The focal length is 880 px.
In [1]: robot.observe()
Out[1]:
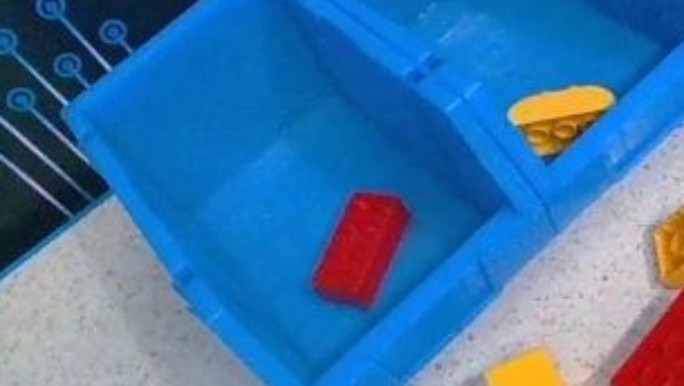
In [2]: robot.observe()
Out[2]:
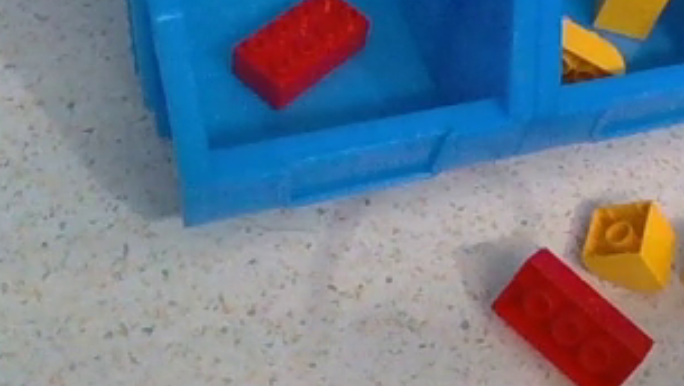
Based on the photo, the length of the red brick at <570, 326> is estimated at 6.4 cm.
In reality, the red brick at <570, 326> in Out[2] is 3.7 cm wide.
